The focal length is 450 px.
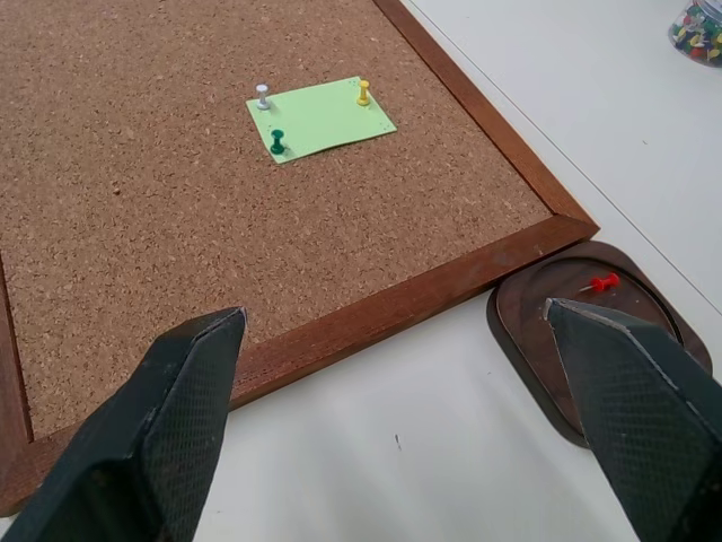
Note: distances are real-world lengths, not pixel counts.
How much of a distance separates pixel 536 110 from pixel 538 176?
69 mm

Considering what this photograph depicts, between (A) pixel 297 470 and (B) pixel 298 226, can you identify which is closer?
(A) pixel 297 470

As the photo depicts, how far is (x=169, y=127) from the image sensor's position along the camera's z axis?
0.799 ft

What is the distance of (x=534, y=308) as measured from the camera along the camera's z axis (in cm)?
21.3

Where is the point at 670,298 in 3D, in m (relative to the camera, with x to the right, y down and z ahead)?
(0.171, 0.014, 0.239)

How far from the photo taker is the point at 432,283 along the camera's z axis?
0.214 m

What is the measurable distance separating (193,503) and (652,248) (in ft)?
0.898

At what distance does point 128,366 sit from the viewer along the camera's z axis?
0.588 feet

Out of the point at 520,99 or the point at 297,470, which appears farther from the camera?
the point at 520,99

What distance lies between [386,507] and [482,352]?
8.0cm

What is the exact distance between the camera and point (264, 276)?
0.675 ft

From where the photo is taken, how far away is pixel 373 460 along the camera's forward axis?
17.8 cm

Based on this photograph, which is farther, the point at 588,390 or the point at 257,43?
the point at 257,43

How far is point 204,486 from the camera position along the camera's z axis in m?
0.078

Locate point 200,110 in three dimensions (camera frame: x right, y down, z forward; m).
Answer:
(-0.089, -0.093, 0.252)

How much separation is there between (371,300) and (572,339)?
0.390 feet

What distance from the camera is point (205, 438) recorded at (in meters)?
0.078
